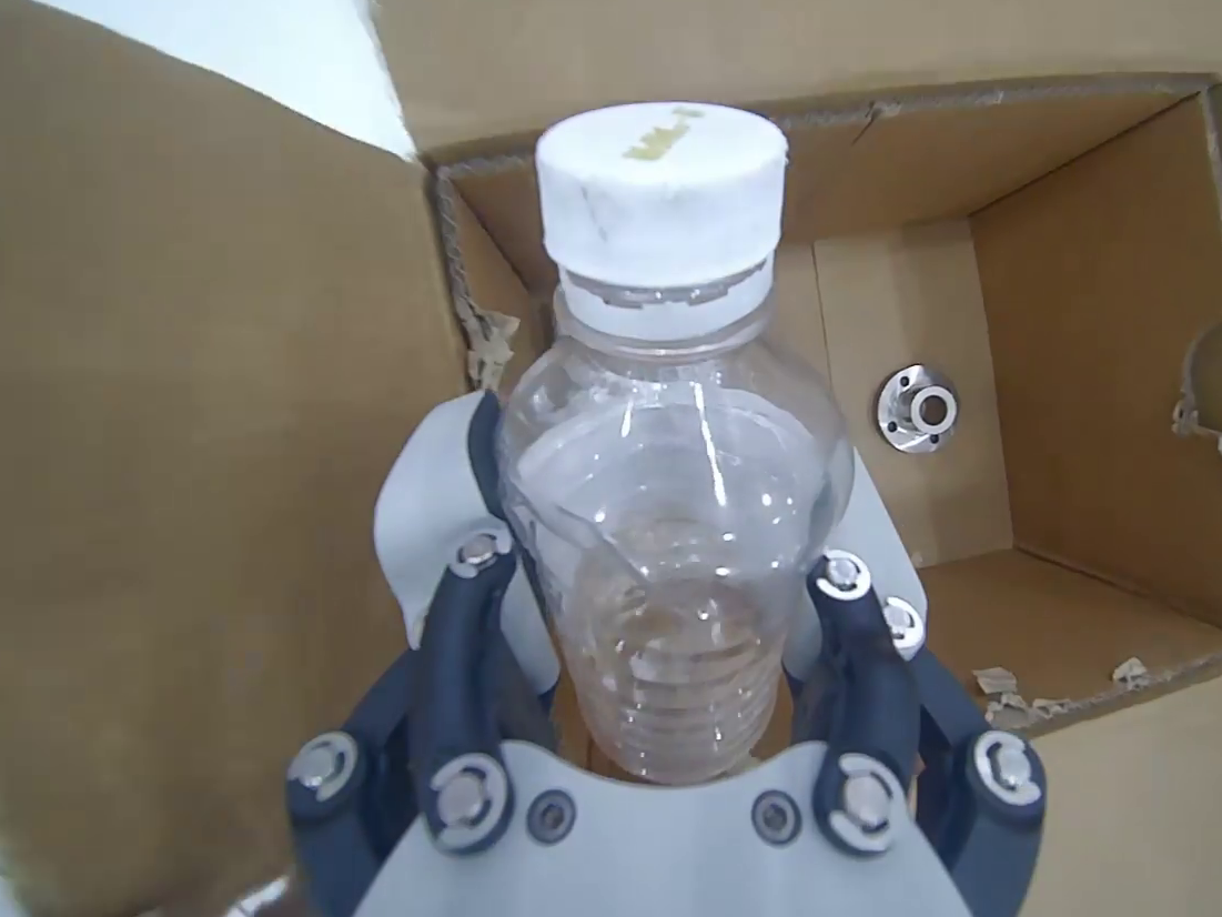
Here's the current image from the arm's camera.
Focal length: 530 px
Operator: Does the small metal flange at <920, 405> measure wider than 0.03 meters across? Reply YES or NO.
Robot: YES.
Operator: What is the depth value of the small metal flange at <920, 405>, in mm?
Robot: ~349 millimeters.
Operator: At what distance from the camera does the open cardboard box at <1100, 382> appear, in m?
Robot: ~0.267 meters.
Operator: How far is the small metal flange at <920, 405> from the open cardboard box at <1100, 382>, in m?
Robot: ~0.100 meters.
